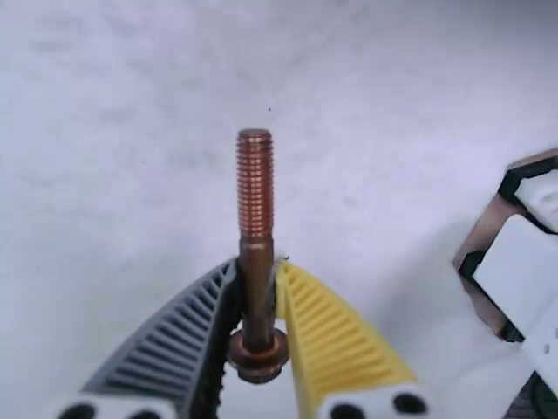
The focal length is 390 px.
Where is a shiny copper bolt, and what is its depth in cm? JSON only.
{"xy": [258, 353], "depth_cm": 12.4}
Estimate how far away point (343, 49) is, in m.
0.174
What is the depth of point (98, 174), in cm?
18.9
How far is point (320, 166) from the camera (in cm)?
19.7
